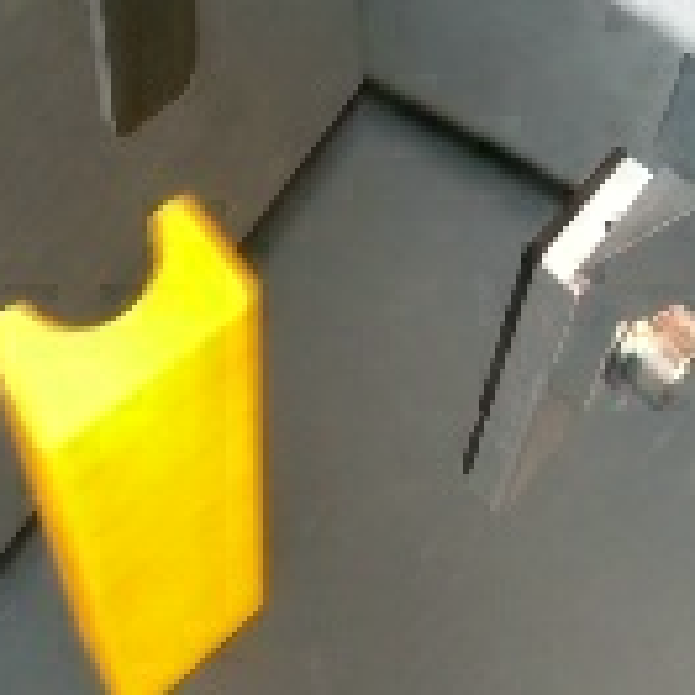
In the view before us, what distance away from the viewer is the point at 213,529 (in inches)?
7.72

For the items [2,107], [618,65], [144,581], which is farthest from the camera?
[618,65]

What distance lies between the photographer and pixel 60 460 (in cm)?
14.7

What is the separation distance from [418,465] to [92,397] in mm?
140

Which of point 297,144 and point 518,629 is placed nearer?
point 518,629

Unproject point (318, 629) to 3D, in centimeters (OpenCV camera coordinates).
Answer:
(-0.9, 6.2, 23.8)

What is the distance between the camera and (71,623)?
23.2 cm

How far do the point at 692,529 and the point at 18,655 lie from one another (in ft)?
0.676

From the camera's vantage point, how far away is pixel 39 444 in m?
0.145

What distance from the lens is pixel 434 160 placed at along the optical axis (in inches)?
13.46

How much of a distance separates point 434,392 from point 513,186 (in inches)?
3.38

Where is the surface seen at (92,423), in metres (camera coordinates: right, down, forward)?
(-0.047, 0.011, 0.149)

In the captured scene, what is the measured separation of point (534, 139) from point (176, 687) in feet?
0.675

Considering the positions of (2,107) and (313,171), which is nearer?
(2,107)

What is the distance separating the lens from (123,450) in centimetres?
15.9

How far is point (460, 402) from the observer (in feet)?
0.928

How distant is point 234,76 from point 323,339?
0.080 meters

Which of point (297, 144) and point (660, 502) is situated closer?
point (660, 502)

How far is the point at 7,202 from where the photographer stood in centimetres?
24.2

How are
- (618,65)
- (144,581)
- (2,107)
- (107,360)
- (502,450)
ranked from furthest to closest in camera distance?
(618,65), (2,107), (144,581), (107,360), (502,450)

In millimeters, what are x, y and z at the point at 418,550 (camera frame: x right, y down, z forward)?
(21, 47, 254)

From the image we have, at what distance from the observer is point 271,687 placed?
9.00 inches

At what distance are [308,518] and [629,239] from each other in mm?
165
